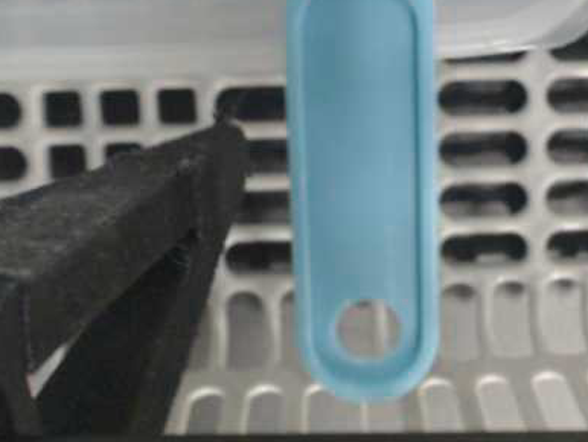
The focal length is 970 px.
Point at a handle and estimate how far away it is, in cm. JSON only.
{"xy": [360, 3], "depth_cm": 16.3}
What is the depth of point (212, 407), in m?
0.25
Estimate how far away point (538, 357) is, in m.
0.26
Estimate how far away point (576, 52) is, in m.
0.26
